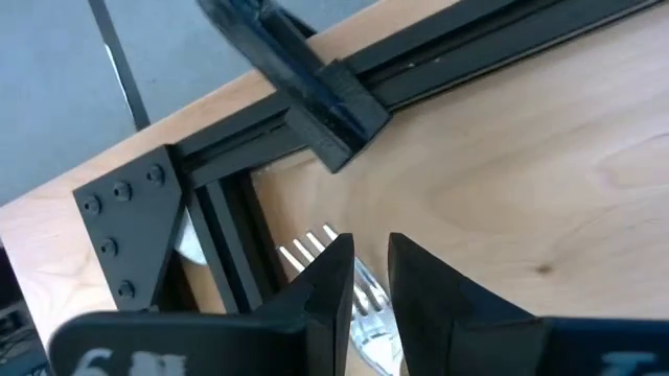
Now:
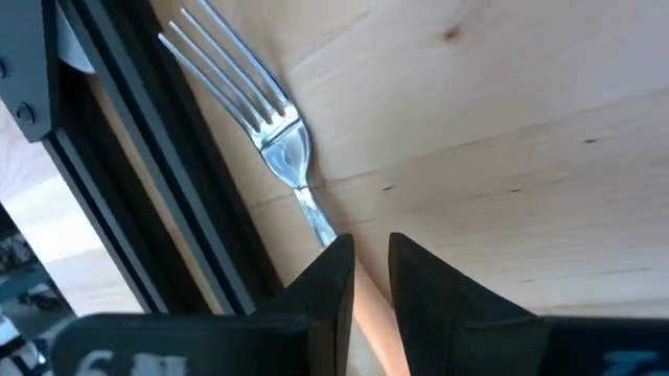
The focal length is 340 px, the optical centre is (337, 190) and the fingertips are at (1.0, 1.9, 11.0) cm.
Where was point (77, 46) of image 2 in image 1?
[194, 239]
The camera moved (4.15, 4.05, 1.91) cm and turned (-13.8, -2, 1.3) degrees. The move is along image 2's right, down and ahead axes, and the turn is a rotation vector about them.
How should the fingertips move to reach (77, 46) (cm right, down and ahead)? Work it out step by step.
Same point in image 1: (194, 239)
Lens distortion: small
Corrected for the turn = (194, 239) rotated by (13.8, 2, -1.3) degrees = (209, 160)
Parallax in x = 209 - 77 = 132 px
Pixels from centre = 209 - 337 = -128 px
Depth = (focal length × move right - pixels from centre × move ahead) / parallax = (340 × 4.15 - (-128) × 1.91) / 132 = (1411 - (-244.48)) / 132 = 1655.48 / 132 = 12.5 cm
Right of the camera ≈ -9.7 cm
Down from the camera ≈ -5.4 cm
Offset = (right, down, depth) - fingertips = (-9.7, -5.4, 12.5) - (1.0, 1.9, 11.0) = (-10.7, -7.3, 1.5) cm
Between the fingers? no
